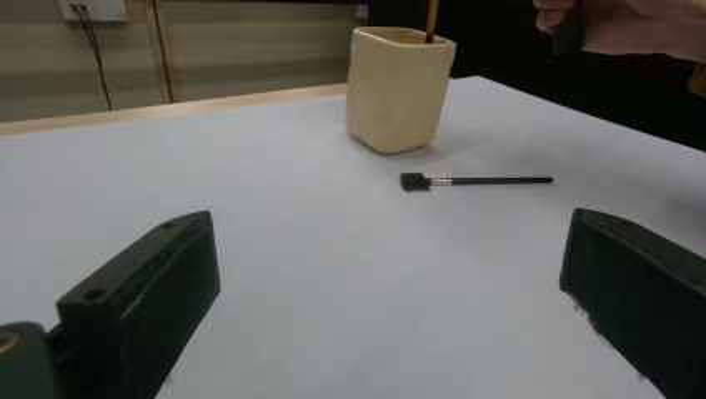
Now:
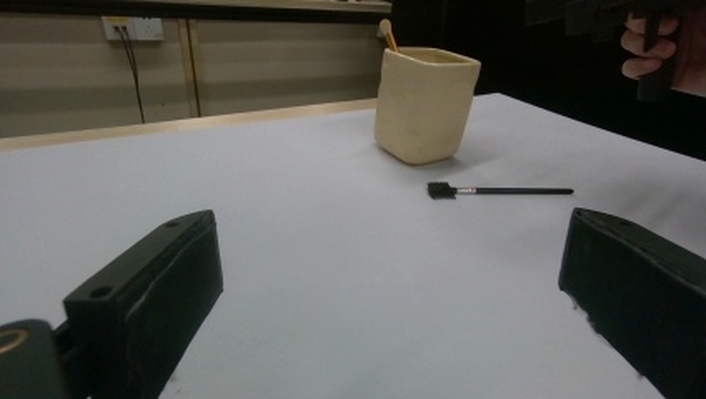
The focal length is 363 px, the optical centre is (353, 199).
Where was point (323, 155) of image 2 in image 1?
[291, 145]
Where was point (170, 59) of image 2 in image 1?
[137, 41]
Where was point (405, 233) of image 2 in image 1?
[375, 230]
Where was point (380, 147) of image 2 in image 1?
[351, 135]
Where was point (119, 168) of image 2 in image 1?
[60, 164]
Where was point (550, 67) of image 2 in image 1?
[530, 49]
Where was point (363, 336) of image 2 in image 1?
[324, 350]
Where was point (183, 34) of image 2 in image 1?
[150, 14]
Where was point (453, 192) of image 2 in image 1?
[428, 183]
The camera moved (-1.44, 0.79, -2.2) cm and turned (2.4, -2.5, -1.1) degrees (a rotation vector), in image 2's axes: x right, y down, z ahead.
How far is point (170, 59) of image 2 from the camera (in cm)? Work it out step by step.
Match in image 1: (137, 41)
Lens distortion: small
With the camera's turn undone = (137, 41) rotated by (-2.4, 2.5, 1.1) degrees = (164, 59)
Parallax in x = 164 - 170 = -6 px, too small to triangulate
Depth ≈ 132.7 cm
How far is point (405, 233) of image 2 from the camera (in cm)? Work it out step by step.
Match in image 1: (375, 230)
Lens distortion: small
With the camera's turn undone = (375, 230) rotated by (-2.4, 2.5, 1.1) degrees = (390, 246)
Parallax in x = 390 - 405 = -15 px
Pixels from centre = 390 - 353 = 37 px
Depth = (focal length · move right - pixels from centre · move ahead) / parallax = (363 · (-1.44) - 37 · (-2.2)) / (-15) = (-522.72 - (-81.4)) / (-15) = -441.32 / (-15) = 29.4 cm
